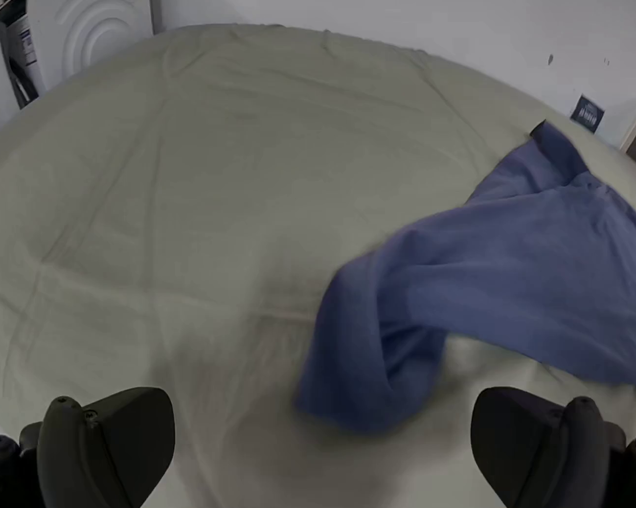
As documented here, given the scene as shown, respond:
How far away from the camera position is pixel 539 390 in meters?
0.128

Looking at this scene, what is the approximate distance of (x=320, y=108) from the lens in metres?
0.297

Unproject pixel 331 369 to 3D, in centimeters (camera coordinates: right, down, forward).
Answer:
(0.6, 5.6, 12.6)

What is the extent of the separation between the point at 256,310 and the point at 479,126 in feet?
1.315

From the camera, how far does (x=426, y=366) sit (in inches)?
5.21

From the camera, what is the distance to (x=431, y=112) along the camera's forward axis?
1.106ft

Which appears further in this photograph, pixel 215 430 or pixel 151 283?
pixel 151 283

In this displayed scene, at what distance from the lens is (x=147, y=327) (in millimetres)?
133

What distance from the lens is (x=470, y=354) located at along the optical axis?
5.62 inches

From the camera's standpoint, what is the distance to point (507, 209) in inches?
8.00

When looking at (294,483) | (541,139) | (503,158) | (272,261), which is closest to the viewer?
(294,483)

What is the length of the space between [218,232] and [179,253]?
0.096 ft

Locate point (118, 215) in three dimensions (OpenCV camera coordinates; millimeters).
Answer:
(-153, -30, 178)

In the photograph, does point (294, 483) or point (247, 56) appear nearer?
point (294, 483)

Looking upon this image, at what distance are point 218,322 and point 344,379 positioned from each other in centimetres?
7.2

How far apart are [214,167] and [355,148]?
0.130m

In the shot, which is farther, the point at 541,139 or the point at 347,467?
the point at 541,139

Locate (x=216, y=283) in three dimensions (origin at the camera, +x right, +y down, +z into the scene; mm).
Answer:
(-59, 17, 155)

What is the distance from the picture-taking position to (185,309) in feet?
0.466

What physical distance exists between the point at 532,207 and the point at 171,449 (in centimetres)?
31.2

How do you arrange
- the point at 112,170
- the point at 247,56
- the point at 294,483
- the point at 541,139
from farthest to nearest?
the point at 247,56, the point at 541,139, the point at 112,170, the point at 294,483

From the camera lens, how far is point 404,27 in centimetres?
75.2

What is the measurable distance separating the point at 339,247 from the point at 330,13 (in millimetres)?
1050
